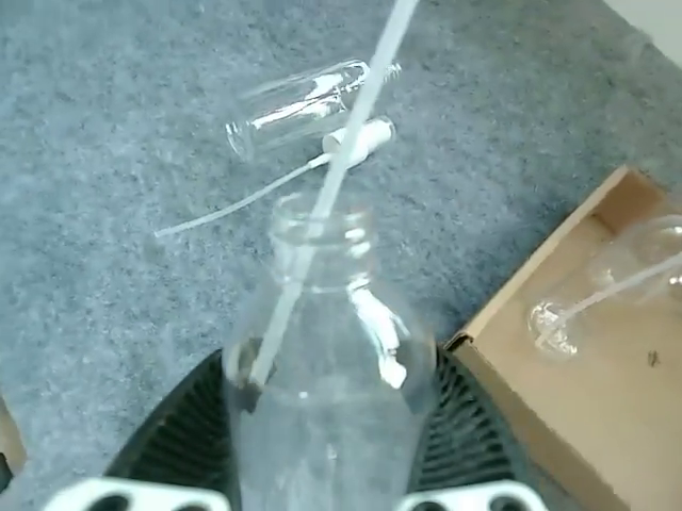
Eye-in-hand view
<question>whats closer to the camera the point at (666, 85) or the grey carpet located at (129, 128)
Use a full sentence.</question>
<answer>Between the point at (666, 85) and the grey carpet located at (129, 128), the one that comes first in depth is the grey carpet located at (129, 128).</answer>
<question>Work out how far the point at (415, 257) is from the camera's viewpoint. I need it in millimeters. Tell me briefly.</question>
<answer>The depth of the point at (415, 257) is 263 mm.</answer>
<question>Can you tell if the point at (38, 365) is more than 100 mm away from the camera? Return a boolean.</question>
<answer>True</answer>
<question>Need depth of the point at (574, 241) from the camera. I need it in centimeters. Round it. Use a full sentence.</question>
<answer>Along the camera's viewing axis, the point at (574, 241) is 29 cm out.</answer>
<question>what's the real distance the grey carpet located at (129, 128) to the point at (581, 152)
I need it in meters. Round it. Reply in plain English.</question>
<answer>Straight-line distance, the grey carpet located at (129, 128) to the point at (581, 152): 0.28 m.</answer>
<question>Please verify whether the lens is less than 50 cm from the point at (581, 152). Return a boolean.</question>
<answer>True</answer>
